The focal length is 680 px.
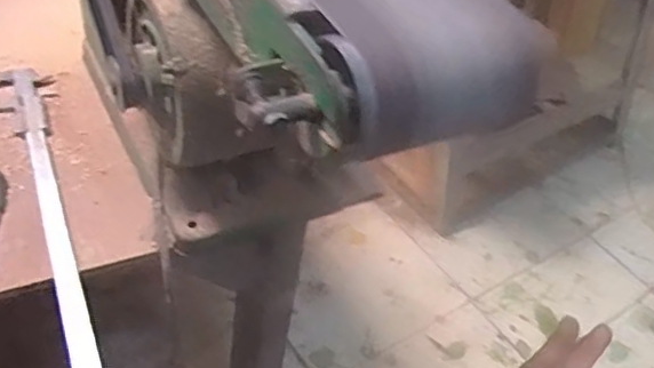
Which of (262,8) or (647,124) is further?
(647,124)

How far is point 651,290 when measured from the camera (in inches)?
60.35

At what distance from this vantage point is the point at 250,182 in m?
0.573

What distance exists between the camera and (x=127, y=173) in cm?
60.8

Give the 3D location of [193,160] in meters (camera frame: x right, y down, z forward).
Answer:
(-0.104, -0.018, 0.529)

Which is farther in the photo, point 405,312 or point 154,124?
point 405,312

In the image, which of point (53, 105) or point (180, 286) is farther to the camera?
point (180, 286)

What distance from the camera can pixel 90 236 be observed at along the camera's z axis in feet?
1.837

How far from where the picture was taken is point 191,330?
1.294 metres

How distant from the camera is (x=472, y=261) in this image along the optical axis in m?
1.551

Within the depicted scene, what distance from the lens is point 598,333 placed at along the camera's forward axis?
424 mm

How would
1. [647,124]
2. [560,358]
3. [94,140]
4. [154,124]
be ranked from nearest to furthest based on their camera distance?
[560,358], [154,124], [94,140], [647,124]

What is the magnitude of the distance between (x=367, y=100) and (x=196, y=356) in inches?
43.36

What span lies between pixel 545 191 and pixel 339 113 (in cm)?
147.4

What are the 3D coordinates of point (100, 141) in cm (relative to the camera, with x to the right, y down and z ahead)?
(-21.1, -4.0, 63.3)

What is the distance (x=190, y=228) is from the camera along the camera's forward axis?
1.824 feet

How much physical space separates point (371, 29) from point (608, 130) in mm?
1656

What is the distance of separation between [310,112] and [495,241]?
133.6 cm

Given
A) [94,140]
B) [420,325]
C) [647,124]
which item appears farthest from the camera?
[647,124]

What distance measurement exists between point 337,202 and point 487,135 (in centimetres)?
102.4

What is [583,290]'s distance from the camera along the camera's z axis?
1521mm

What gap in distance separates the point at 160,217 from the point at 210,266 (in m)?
0.196

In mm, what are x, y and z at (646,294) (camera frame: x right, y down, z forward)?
(709, 246, 1522)
